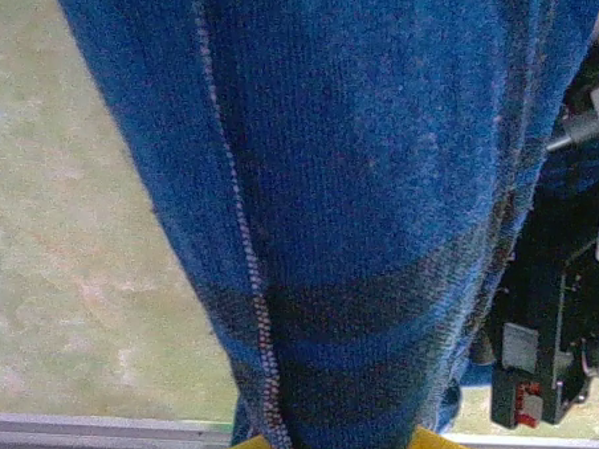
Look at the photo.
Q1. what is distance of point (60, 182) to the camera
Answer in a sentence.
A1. It's 27.4 cm away.

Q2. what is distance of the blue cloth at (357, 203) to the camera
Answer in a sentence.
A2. It's 5.8 cm away.

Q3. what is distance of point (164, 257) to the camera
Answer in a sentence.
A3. It's 28.5 cm away.

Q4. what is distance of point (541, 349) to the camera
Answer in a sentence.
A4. It's 15.7 cm away.

